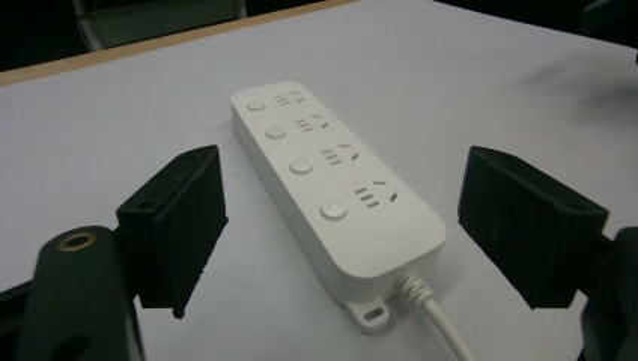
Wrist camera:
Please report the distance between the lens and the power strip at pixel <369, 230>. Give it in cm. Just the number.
17.4

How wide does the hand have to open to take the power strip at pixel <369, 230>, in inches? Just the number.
3.0

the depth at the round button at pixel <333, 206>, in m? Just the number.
0.185

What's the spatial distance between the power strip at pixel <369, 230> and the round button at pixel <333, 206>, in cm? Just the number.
2.5

